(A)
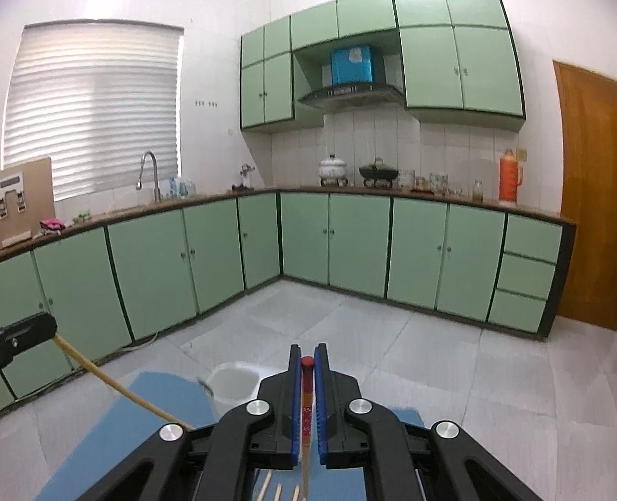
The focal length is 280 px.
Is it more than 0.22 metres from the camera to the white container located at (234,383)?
Yep

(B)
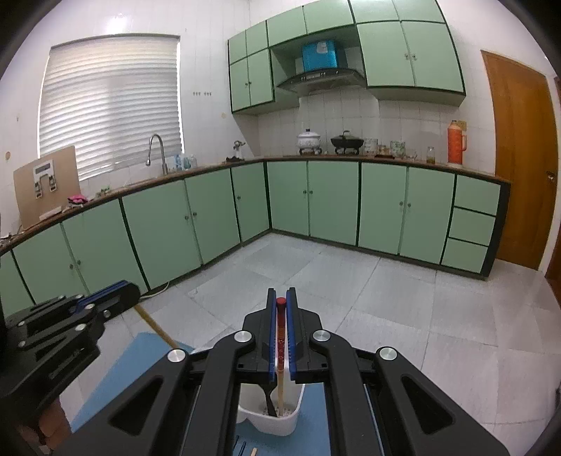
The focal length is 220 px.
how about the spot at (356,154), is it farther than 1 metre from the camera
Yep

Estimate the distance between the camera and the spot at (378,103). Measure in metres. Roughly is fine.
About 1.6 metres

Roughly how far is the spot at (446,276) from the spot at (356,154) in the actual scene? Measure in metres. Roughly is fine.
About 1.2 metres

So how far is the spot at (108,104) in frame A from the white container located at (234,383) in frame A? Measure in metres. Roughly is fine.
About 2.1 metres

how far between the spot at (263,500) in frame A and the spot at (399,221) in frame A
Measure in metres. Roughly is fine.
About 1.7 metres

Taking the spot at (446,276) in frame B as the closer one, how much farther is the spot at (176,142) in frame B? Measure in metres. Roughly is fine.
About 0.5 metres

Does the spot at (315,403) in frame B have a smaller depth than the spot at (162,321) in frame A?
Yep

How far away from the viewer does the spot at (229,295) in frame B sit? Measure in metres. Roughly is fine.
About 1.4 metres

